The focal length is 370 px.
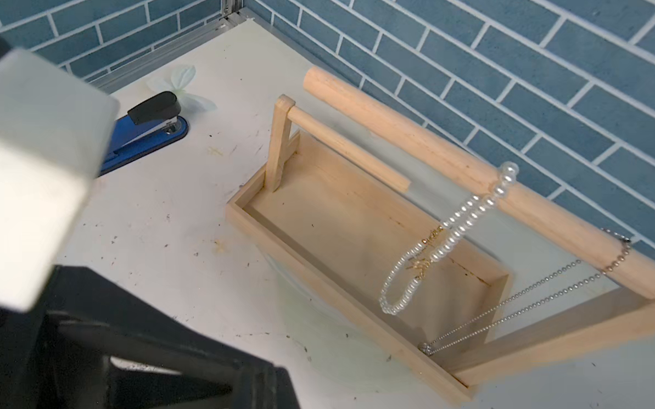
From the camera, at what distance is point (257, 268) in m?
0.43

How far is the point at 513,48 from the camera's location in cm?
48.9

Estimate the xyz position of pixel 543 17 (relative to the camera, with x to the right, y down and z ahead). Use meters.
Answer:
(0.233, -0.196, 0.451)

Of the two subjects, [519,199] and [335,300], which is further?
[335,300]

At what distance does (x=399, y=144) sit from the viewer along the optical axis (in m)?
0.25

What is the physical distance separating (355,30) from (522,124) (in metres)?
0.27

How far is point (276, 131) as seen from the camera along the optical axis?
38.9 cm

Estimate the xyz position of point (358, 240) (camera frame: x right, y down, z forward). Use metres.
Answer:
(0.034, 0.040, 0.487)

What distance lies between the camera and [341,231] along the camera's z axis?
0.49 metres

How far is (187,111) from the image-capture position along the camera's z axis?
51.7 cm

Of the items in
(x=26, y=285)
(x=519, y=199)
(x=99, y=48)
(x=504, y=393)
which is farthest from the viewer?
(x=99, y=48)

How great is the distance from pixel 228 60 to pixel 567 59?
453 mm

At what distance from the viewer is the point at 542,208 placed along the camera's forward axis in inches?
9.29

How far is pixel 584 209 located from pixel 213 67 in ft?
1.82

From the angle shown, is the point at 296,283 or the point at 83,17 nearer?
the point at 296,283

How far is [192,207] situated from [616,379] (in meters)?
0.51

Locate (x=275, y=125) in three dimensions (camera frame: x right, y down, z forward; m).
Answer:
(-0.056, -0.078, 0.383)

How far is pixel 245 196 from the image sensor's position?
17.58 inches

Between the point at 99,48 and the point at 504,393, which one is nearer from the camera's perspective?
the point at 504,393

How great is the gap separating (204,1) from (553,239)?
2.192 ft

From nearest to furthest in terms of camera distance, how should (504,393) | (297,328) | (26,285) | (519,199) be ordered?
(26,285) < (519,199) < (297,328) < (504,393)

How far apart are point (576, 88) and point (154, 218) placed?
513 millimetres

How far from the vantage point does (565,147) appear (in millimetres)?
526
